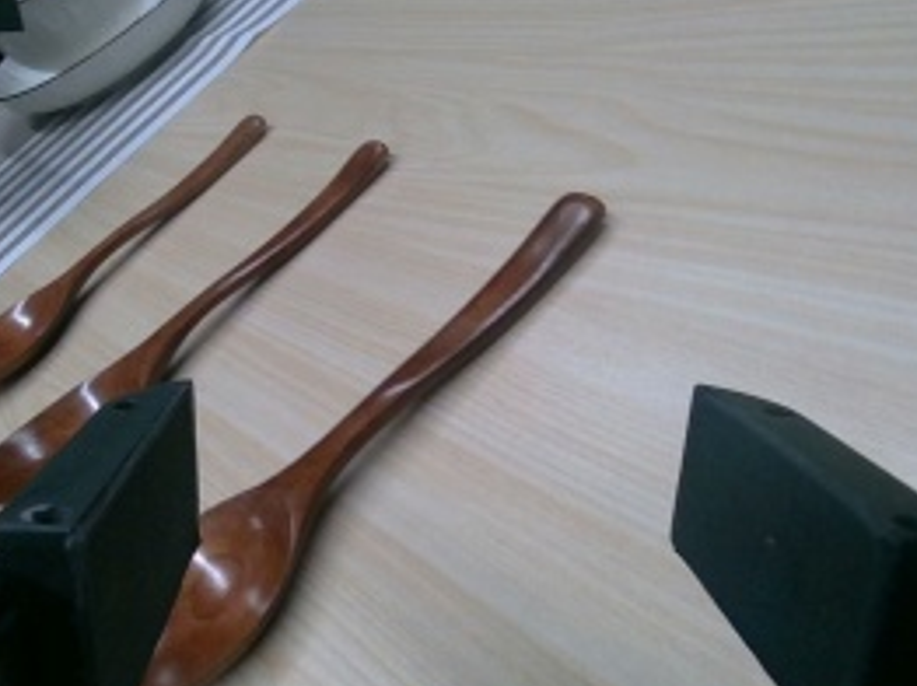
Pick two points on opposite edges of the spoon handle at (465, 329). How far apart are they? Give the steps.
Physical size ≈ 11.1 cm
Edge pixels: (303, 492), (595, 200)
Size in the image = √((595 - 303)² + (492 - 200)²) = 413 px
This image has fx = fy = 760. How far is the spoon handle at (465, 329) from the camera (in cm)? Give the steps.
Distance from the camera = focal length · physical size / size in the image = 760 · 11.1 / 413 = 20.4 cm
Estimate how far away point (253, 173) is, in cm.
33.1
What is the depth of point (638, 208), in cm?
21.0
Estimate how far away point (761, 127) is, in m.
0.208
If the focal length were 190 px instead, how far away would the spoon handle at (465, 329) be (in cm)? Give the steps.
Distance from the camera = focal length · physical size / size in the image = 190 · 11.1 / 413 = 5.1 cm
